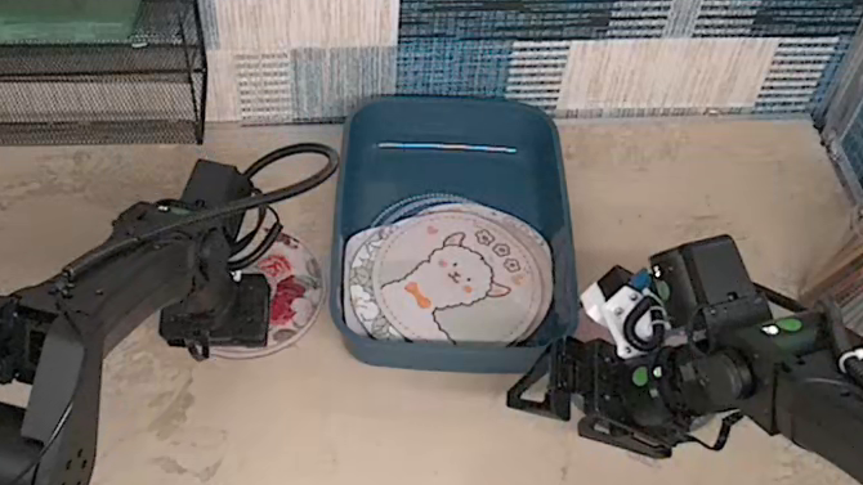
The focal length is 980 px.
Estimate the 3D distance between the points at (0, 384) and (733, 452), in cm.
54.1
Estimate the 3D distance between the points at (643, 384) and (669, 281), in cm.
8.4
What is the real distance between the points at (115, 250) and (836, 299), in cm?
74.2
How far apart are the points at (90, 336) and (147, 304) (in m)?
0.126
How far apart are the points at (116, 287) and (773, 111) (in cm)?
96.4
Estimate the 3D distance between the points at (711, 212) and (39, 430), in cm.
85.3
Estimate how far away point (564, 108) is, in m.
1.267
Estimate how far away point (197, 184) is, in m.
0.865
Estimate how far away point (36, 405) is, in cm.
56.7
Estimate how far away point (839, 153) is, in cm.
126.7
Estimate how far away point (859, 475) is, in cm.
57.1
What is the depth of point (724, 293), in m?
0.704
